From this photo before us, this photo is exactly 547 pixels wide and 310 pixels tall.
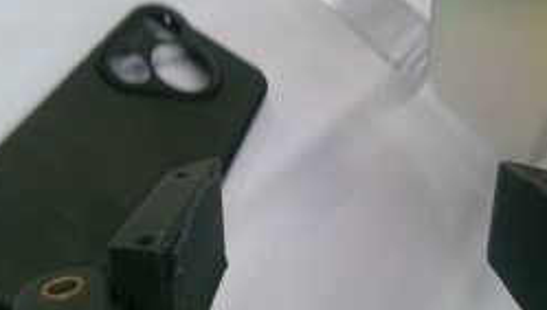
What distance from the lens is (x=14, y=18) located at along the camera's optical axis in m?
0.223

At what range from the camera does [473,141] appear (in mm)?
340

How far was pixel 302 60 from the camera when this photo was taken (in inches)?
11.81

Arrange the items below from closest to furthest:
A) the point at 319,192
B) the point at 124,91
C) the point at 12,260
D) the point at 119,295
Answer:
the point at 119,295
the point at 12,260
the point at 124,91
the point at 319,192

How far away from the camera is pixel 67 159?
184 millimetres

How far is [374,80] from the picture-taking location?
1.062 feet

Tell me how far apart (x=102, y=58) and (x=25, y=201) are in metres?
0.075

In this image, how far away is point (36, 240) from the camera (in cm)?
16.3

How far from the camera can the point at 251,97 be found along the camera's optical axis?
0.247 m

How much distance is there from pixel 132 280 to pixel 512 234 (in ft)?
0.241

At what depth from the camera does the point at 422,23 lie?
396mm

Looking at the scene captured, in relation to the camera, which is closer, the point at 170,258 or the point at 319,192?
the point at 170,258

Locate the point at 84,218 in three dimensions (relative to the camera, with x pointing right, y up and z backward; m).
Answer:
(-0.067, -0.023, -0.174)

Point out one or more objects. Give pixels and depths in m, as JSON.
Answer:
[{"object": "black case", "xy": [73, 176], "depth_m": 0.182}]

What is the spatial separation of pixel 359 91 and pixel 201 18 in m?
0.107

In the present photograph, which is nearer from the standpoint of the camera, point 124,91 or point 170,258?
point 170,258

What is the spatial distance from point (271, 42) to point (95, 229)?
6.51 inches

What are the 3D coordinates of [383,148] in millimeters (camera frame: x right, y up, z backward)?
(68, 4, -289)
